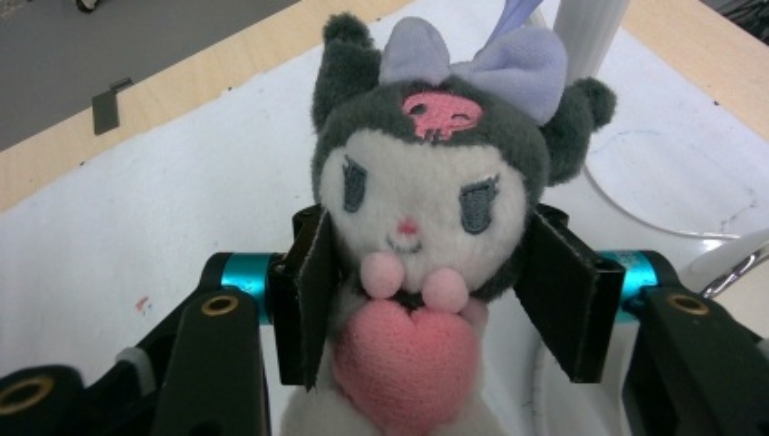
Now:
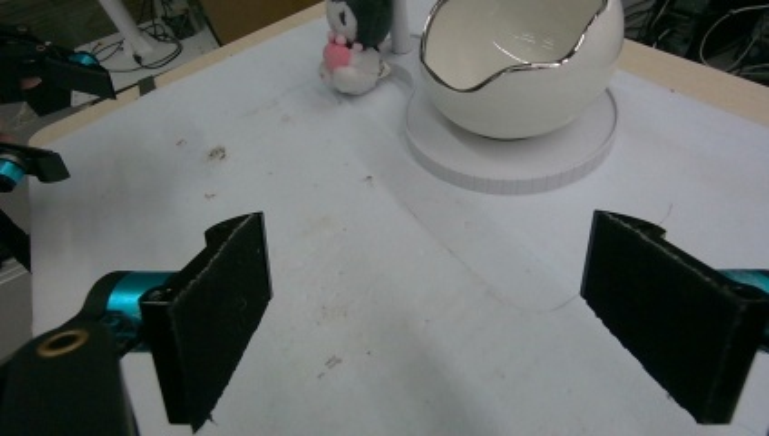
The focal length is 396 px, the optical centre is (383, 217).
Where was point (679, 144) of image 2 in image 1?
out of view
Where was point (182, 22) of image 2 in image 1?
out of view
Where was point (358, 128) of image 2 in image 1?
hidden
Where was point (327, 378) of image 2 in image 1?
out of view
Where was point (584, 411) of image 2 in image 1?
out of view
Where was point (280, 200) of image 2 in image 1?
out of view
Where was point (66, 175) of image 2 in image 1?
out of view
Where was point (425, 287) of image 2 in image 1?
out of view
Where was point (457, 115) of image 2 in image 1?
out of view
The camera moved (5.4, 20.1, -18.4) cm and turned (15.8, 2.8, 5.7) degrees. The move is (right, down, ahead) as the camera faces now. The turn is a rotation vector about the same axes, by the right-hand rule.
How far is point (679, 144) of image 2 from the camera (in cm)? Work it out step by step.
Match in image 1: out of view, so can't triangulate
Depth by eye ≈ 28.0 cm
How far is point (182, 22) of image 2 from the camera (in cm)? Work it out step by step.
Match in image 1: out of view, so can't triangulate
Depth by eye ≈ 186.6 cm
